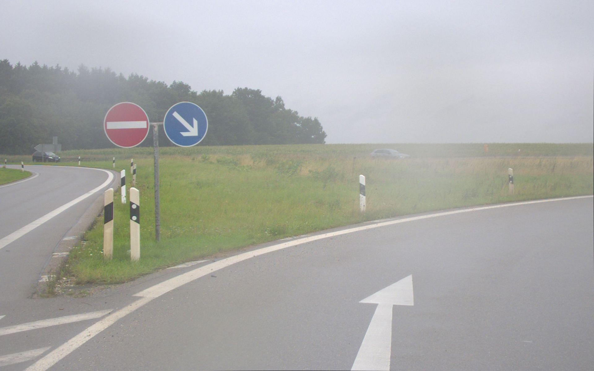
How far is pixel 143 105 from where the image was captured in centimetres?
1736

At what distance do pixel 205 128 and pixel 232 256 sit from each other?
2.98 metres

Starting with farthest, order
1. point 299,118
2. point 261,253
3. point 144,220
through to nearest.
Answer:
point 299,118, point 261,253, point 144,220

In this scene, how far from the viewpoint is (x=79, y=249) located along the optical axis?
17145 millimetres

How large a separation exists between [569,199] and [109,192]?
62.0 feet

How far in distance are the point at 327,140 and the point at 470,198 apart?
14.4m

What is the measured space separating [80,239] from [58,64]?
2830mm

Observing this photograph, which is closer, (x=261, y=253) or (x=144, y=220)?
(x=144, y=220)

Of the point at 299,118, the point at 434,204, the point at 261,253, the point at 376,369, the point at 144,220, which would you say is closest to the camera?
the point at 376,369

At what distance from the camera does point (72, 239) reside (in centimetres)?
1722

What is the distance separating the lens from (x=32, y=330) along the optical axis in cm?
888

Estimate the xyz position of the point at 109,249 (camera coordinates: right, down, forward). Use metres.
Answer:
(-3.04, 1.11, 17.32)

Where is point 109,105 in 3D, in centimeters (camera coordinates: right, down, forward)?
(-302, -123, 1729)

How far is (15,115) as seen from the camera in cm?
1701

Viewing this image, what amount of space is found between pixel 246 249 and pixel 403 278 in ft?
13.9

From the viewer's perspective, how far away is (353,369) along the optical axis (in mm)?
7799

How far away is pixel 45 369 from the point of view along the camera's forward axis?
743 cm

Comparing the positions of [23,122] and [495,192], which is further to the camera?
[495,192]

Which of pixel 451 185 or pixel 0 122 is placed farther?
pixel 451 185

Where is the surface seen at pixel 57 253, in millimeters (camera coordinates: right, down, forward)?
(-3839, 1158, 17112)

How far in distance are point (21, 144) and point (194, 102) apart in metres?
2.88

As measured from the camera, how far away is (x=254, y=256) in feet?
51.3

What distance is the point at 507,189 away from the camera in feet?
120
